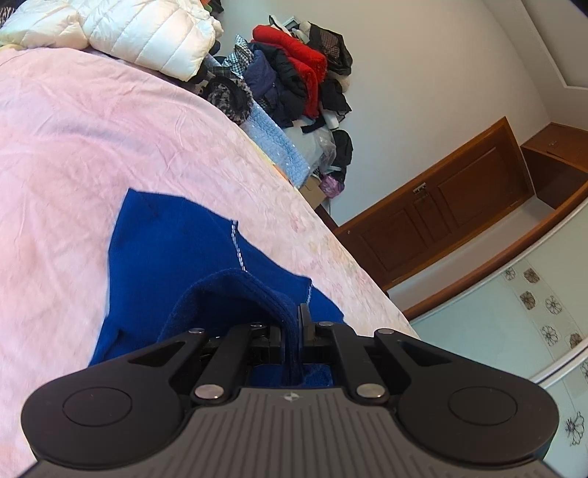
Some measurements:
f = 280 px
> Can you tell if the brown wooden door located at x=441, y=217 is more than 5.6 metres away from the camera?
No.
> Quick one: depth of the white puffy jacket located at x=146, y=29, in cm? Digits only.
33.7
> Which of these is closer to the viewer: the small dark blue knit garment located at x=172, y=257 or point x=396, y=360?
point x=396, y=360
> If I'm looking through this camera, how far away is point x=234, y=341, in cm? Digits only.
8.6
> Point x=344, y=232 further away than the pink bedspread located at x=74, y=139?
Yes.
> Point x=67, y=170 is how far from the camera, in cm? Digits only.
20.1
